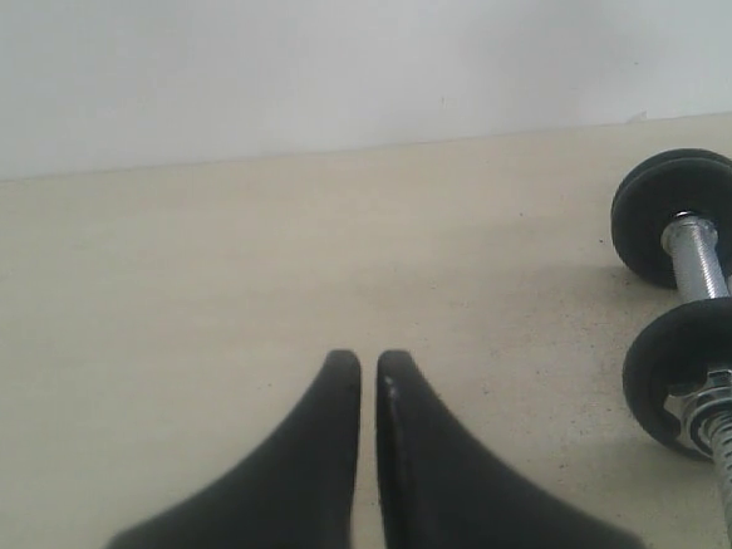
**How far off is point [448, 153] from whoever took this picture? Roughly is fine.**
26 inches

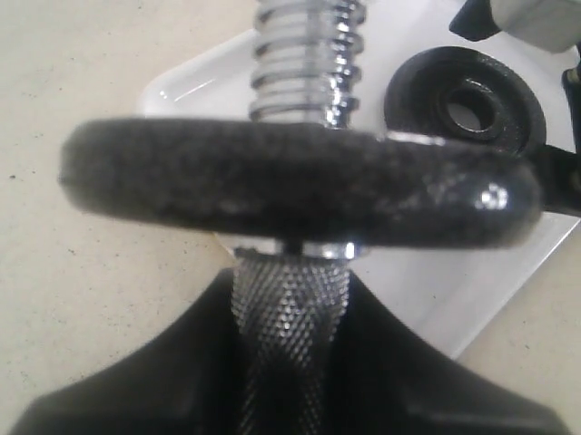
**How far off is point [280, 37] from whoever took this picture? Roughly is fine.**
3 inches

